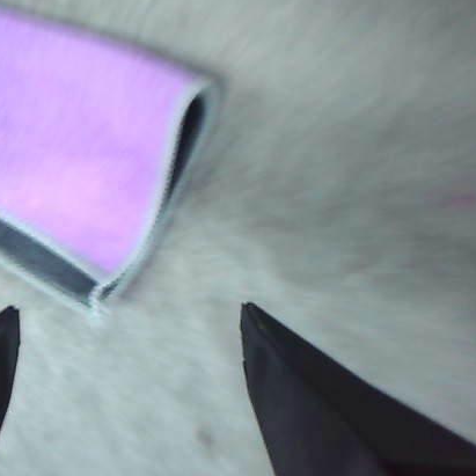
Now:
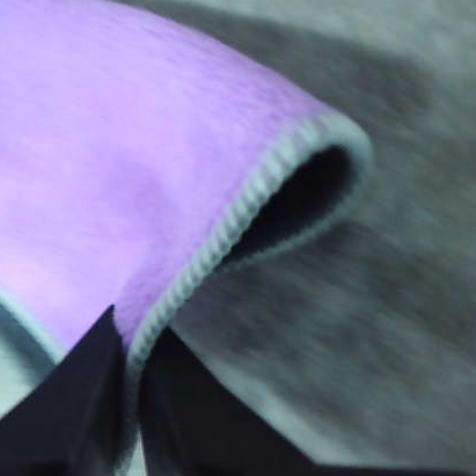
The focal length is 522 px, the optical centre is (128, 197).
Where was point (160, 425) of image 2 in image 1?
on the gripper
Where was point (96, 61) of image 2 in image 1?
[67, 58]
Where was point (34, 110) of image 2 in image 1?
[20, 90]
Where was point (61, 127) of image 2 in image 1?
[40, 98]
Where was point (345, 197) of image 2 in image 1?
[200, 117]
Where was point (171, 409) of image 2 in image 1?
on the gripper
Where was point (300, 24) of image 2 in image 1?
[177, 41]
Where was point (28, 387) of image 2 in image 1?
[4, 276]
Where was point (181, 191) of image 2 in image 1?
[119, 120]
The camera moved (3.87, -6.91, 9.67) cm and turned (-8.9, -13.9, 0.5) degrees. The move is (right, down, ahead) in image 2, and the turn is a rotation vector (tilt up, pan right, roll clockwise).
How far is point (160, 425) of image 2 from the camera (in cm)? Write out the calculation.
In image 1: it moves with the camera, so can't triangulate
Depth ≈ 8.4 cm
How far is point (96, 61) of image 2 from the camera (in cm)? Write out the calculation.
In image 1: (67, 58)
Lens distortion: small
With the camera's turn undone = (67, 58) rotated by (8.9, 13.9, -0.5) degrees = (193, -34)
Shift in x = 193 − 96 = 97 px
Pixels from centre = 193 − 128 = 65 px
Depth = (focal length × move right − pixels from centre × move ahead) / shift = (522 × 3.87 − 65 × 9.67) / 97 = (2020.14 − 628.55) / 97 = 1391.59 / 97 = 14.3 cm
